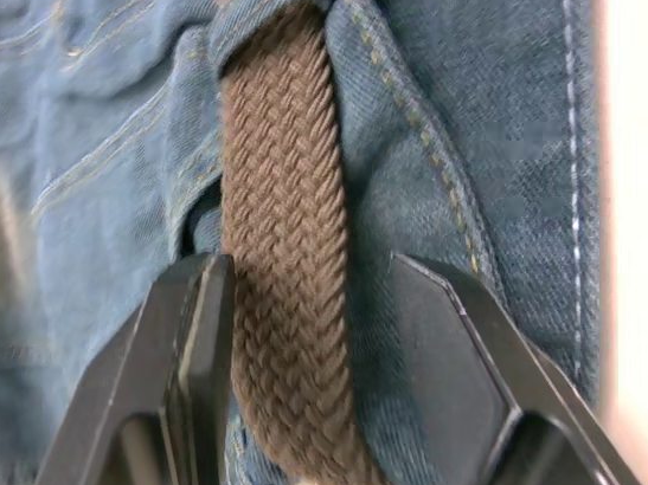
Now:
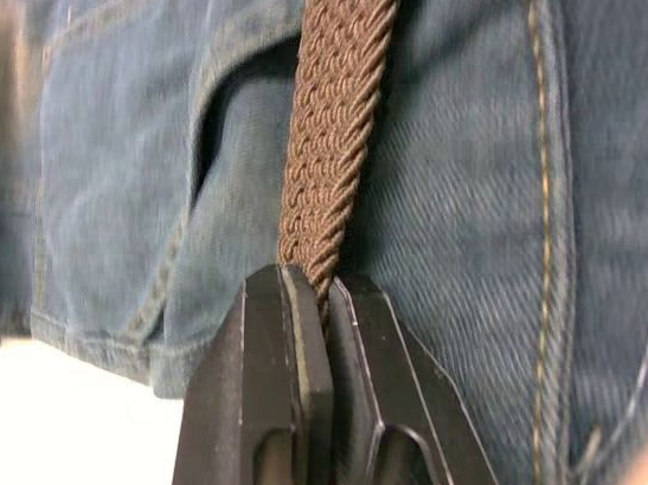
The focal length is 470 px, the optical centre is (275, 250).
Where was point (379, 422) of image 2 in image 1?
on the gripper
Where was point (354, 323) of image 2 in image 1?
on the gripper
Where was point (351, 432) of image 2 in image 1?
on the gripper
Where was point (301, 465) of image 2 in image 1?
on the gripper
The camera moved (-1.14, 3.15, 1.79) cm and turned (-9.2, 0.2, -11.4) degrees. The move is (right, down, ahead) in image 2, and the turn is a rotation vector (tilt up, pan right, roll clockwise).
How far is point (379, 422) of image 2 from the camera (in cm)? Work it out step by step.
Match in image 1: it moves with the camera, so can't triangulate
Estimated depth ~ 5.5 cm
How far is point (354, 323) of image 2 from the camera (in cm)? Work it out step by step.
Match in image 1: it moves with the camera, so can't triangulate
Estimated depth ~ 6.8 cm
